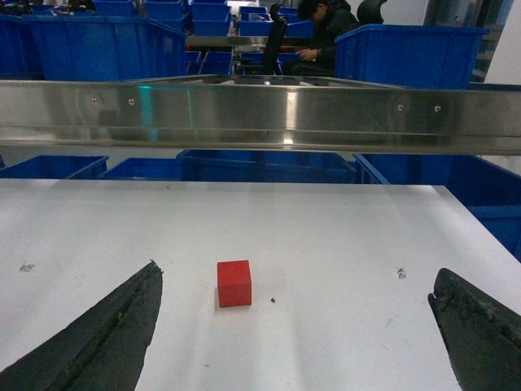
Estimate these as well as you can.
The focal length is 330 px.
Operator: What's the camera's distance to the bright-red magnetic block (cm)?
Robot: 34.2 centimeters
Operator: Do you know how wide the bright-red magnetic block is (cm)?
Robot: 3.4 centimeters
